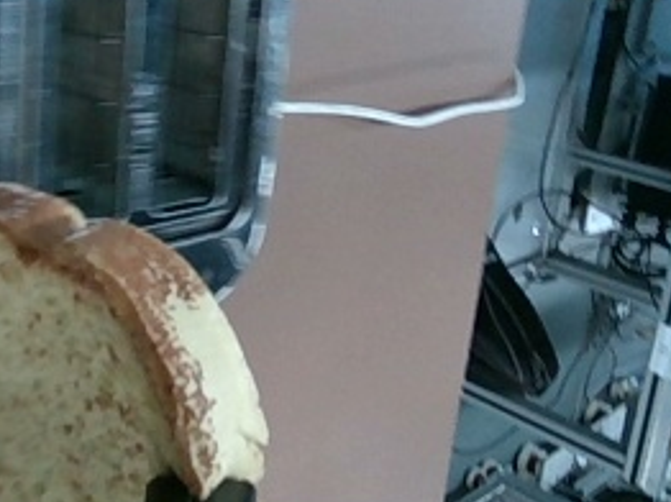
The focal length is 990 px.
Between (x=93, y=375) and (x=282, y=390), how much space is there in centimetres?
64.1

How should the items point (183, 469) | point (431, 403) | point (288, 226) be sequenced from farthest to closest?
point (431, 403) → point (288, 226) → point (183, 469)

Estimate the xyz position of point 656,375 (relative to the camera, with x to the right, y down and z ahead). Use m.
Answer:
(0.500, 0.192, 1.608)

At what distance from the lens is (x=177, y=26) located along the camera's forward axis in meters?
0.388

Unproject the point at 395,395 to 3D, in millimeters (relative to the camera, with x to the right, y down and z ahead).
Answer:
(53, 131, 924)

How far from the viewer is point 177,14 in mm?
386

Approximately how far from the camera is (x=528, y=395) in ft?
6.210

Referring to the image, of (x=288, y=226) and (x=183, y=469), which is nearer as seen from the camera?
(x=183, y=469)

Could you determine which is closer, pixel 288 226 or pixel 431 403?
pixel 288 226

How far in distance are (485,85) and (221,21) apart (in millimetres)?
518

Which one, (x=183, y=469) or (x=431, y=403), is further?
(x=431, y=403)

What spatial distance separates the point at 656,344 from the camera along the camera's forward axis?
1.596 m

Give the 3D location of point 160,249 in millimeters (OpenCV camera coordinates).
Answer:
(-29, 0, 165)

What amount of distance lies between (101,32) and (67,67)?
0.018 metres

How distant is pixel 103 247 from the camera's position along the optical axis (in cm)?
16.1

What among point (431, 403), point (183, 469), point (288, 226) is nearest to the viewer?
point (183, 469)

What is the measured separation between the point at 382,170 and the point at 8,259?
0.650m

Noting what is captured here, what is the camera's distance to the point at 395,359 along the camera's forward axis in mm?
906

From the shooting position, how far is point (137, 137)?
378mm

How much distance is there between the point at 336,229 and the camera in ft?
2.577

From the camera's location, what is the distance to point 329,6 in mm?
698

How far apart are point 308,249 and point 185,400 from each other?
2.013ft

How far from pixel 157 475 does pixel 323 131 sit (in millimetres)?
592
